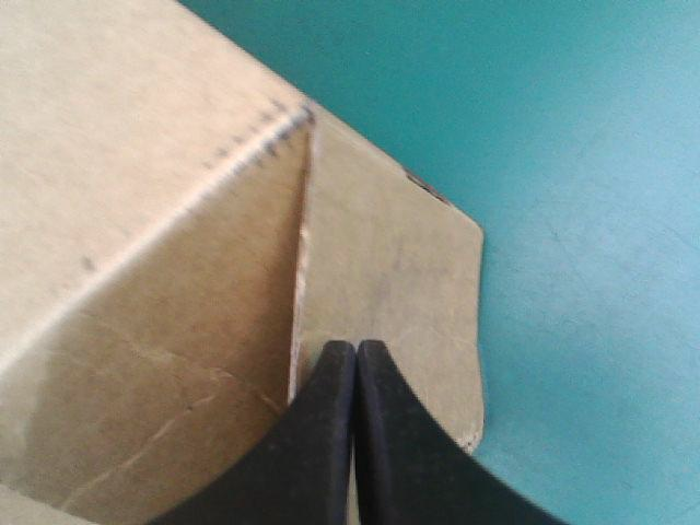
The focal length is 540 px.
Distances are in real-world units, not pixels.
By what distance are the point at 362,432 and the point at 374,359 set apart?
0.015 metres

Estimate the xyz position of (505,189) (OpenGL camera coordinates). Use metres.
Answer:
(0.082, 0.025, -0.282)

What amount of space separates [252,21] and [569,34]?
7.65 inches

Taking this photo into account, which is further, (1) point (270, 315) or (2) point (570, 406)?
(2) point (570, 406)

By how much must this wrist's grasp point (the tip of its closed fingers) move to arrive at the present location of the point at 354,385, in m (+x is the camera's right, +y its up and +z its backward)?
(0.000, 0.005, 0.023)

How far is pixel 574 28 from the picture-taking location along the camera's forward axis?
0.917 ft

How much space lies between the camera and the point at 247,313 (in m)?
0.114

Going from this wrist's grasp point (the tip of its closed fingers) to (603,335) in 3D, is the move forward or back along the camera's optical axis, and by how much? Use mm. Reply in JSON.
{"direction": "forward", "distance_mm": 134}

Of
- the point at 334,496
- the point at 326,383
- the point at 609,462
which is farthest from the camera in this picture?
the point at 609,462

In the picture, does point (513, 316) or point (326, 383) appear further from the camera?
point (513, 316)

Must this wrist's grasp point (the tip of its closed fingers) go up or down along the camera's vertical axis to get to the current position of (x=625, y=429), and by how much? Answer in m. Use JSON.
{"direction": "down", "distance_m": 0.055}

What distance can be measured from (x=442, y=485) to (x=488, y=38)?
275 mm

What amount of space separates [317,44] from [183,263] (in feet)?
0.866

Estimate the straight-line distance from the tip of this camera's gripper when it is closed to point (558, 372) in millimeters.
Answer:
174

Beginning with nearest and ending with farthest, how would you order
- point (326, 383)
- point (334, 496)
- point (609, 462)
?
point (334, 496) → point (326, 383) → point (609, 462)

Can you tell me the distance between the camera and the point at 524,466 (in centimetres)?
26.0

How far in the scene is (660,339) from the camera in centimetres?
24.9

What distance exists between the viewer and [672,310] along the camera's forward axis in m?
0.248

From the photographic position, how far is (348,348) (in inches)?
4.44

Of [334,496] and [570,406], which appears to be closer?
[334,496]

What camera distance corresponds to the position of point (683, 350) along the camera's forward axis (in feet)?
0.803

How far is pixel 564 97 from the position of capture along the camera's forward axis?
0.909 ft

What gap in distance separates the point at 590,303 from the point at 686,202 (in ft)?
0.206

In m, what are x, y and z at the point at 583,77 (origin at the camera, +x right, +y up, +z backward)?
(0.118, 0.081, -0.275)

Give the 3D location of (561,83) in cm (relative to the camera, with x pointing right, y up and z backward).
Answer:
(10.9, 7.8, -27.8)

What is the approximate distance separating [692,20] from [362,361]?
0.257 metres

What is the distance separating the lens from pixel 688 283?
0.810 feet
